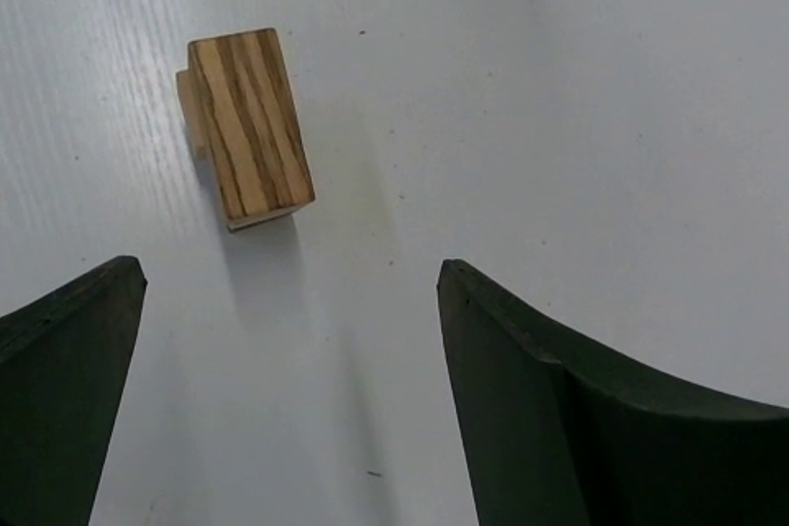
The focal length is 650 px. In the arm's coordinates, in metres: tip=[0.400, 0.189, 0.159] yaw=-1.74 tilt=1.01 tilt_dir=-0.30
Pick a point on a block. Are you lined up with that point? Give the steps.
Block: pixel (235, 92)
Spot straight below the gripper: (237, 273)
Error right in the picture: about -0.008 m
Error up in the picture: about 0.058 m
Picture right, in the arm's axes = (cos(yaw), sin(yaw)) = (cos(-1.74), sin(-1.74)) = (-0.168, -0.986)
Picture up, in the arm's axes = (-sin(yaw), cos(yaw)) = (0.986, -0.168)
Move = error right * picture right + error up * picture up = -0.008 * (-0.168, -0.986) + 0.058 * (0.986, -0.168) = (0.059, -0.002) m
Goal = tip + move = (0.400, 0.189) + (0.059, -0.002) = (0.459, 0.187) m
Distance to move = sqrt(0.059^2 + (-0.002)^2) = 0.059 m
Lined up (within 0.02 m)? 0.059 >= 0.02, so no
